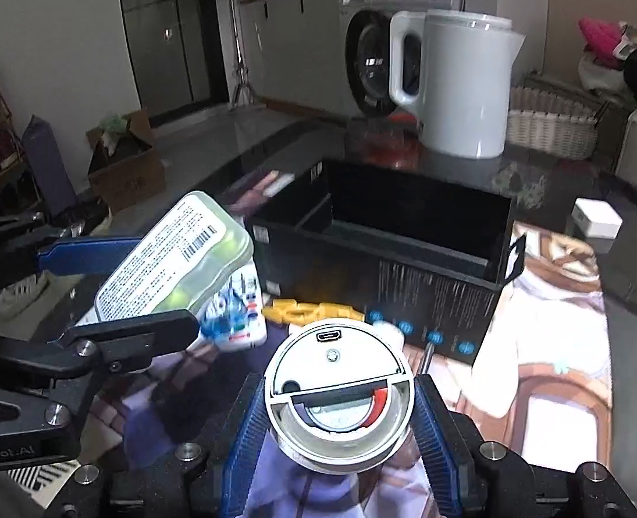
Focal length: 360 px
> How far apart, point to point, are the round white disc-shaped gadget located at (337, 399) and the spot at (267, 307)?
17.1 cm
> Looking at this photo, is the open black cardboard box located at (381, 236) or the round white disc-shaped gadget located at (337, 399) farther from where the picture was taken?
the open black cardboard box
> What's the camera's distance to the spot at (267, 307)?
27.3 cm
